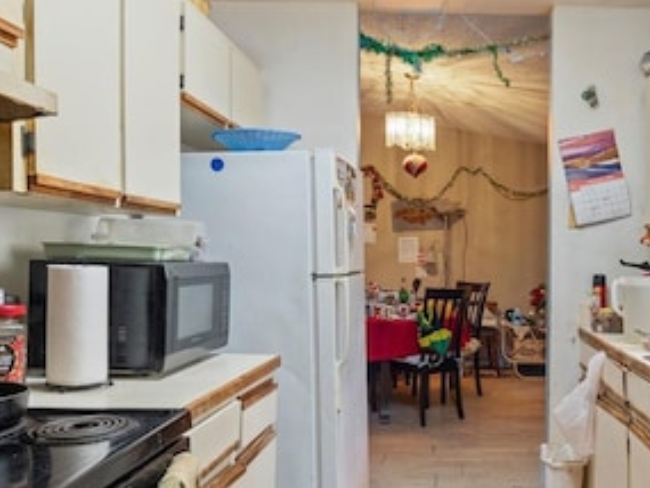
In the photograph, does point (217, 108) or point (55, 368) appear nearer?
point (55, 368)

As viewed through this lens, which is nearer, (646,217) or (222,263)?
(222,263)

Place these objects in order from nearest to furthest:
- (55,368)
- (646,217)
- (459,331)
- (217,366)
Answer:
1. (55,368)
2. (217,366)
3. (646,217)
4. (459,331)

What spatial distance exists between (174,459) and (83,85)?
3.15 feet

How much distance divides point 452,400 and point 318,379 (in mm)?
3266

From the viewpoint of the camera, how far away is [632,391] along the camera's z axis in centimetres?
207

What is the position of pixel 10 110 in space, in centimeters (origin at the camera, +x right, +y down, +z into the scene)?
(-59, -25, 148)

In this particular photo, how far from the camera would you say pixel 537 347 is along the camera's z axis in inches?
265

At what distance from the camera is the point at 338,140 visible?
11.2 feet

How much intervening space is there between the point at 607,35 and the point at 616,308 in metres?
1.49

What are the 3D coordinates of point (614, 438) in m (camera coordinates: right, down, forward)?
(1.08, 0.73, 2.25)

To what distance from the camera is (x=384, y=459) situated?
3913 mm

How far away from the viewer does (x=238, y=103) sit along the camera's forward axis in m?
3.11

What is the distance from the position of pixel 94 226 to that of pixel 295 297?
707mm

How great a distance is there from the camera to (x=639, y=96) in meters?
3.17

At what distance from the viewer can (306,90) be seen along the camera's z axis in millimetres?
3464

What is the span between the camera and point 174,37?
2.39 metres

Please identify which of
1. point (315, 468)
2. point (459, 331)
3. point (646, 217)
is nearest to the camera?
point (315, 468)

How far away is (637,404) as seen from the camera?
2009 millimetres

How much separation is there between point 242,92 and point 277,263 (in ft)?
3.22

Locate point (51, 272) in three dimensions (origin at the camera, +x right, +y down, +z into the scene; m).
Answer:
(-0.64, 0.08, 1.78)

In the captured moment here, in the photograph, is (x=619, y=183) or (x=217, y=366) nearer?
(x=217, y=366)

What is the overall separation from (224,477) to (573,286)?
6.96 feet
